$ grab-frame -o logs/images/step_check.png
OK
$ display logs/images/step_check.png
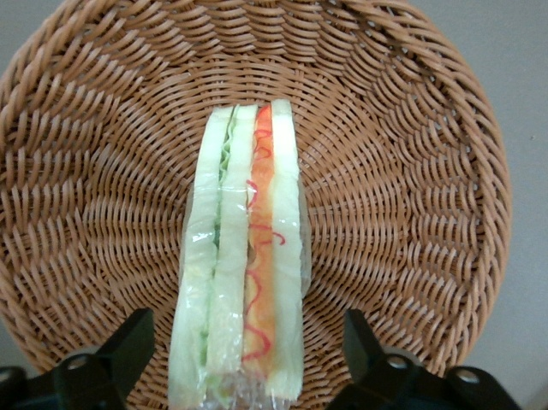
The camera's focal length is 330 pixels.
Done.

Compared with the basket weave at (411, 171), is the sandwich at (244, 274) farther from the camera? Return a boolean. False
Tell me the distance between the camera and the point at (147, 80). Around 0.206 meters.
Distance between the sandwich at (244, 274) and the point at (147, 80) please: Around 0.146 meters.
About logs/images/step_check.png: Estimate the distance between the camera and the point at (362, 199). Around 0.216 meters.
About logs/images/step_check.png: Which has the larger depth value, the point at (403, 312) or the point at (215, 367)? The point at (403, 312).
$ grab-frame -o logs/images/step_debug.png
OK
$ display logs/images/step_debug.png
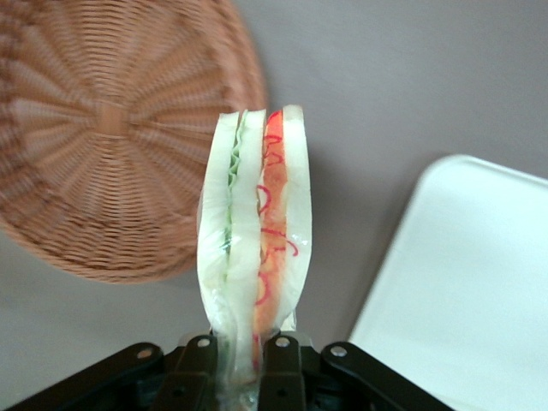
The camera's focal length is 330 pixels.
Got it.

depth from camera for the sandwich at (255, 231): Around 0.142 meters.
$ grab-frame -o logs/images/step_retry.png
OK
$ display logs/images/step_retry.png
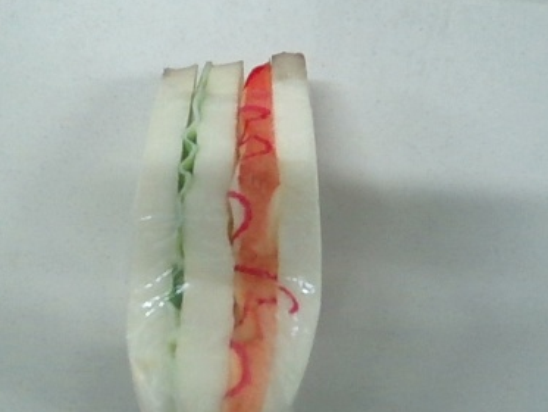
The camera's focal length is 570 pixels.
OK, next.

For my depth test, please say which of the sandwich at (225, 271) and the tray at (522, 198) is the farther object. The tray.
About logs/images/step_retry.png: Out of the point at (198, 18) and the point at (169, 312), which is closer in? The point at (169, 312).
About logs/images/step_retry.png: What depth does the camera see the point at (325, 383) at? Around 0.248 meters.
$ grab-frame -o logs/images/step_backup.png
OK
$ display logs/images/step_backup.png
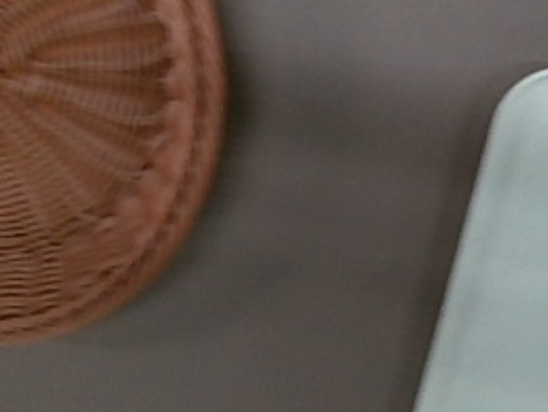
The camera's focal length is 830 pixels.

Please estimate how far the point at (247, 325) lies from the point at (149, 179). Around 0.109 meters.
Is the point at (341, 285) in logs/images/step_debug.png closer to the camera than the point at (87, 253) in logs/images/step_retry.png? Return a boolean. False
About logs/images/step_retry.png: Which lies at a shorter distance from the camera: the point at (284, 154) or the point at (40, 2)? The point at (284, 154).
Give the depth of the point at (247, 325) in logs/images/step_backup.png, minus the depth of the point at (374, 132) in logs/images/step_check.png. 0.277 meters.
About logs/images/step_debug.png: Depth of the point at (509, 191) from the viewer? Around 0.291 meters.
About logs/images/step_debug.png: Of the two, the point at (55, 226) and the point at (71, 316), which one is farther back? The point at (71, 316).
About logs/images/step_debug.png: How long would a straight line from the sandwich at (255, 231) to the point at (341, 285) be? Around 0.222 meters.
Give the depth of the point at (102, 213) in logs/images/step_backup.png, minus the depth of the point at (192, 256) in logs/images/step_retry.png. 0.314 meters.
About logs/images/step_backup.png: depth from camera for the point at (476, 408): Around 0.483 meters.
